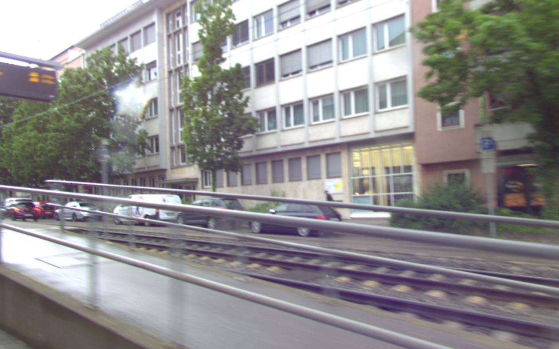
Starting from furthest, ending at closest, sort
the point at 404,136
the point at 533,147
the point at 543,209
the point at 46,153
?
the point at 46,153 > the point at 404,136 > the point at 543,209 > the point at 533,147

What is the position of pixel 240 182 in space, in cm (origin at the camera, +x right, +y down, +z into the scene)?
(-273, 55, 3101)

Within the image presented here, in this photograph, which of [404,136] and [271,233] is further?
[404,136]

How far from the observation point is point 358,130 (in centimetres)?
2378

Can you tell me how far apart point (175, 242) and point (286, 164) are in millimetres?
13390

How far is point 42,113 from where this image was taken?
3966cm

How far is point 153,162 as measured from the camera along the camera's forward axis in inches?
1487

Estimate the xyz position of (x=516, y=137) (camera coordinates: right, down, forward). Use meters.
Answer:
(9.23, -1.40, 16.93)

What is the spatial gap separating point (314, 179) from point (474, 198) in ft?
38.1

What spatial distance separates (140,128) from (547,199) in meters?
28.4

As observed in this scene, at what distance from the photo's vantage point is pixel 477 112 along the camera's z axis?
769 inches

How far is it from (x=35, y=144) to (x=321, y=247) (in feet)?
107

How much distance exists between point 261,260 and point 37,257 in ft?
22.5

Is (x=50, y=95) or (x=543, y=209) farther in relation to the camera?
(x=543, y=209)

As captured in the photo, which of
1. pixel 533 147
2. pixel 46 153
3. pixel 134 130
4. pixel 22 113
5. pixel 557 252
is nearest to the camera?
pixel 557 252

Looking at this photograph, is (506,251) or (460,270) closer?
(460,270)

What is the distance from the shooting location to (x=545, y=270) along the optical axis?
8.58 meters

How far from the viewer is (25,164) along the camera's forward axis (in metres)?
40.0

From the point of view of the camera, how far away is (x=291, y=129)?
89.7ft

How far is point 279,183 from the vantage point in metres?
28.7

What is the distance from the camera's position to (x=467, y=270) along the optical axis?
925 cm

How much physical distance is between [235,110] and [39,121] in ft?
69.3

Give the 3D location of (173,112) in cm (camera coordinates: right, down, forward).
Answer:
(-867, -491, 3693)
